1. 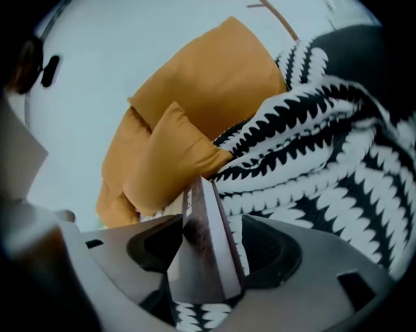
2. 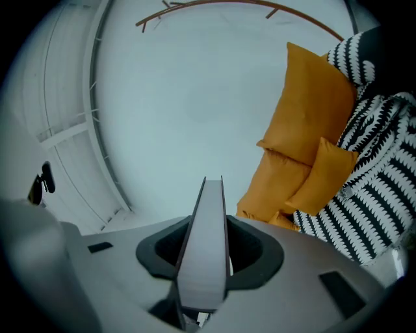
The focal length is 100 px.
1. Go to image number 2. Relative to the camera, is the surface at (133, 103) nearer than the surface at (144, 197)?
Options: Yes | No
Yes
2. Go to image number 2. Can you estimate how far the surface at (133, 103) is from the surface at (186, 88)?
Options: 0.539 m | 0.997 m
0.539 m
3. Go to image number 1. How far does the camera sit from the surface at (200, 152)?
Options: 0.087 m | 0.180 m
0.180 m
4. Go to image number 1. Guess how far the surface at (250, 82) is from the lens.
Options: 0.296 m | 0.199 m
0.199 m
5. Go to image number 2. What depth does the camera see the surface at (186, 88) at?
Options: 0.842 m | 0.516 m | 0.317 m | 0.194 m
0.516 m
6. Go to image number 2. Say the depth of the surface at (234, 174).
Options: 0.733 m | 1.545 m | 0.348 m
0.733 m
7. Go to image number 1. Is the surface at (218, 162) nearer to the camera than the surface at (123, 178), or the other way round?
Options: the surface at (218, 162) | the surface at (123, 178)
the surface at (218, 162)
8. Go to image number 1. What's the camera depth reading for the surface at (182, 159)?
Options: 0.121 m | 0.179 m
0.179 m
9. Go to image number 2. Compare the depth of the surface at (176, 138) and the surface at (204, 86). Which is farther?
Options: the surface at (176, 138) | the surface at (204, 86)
the surface at (176, 138)
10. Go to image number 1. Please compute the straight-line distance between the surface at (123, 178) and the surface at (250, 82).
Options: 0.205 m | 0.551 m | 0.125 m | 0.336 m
0.551 m
